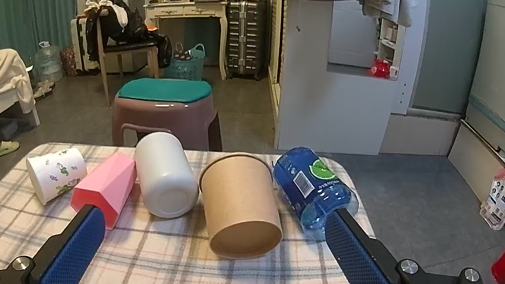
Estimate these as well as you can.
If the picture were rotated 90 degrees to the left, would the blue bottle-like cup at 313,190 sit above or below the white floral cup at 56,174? above
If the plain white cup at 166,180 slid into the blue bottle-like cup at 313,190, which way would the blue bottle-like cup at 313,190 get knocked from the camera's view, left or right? right
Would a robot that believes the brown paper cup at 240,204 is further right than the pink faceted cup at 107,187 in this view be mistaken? no
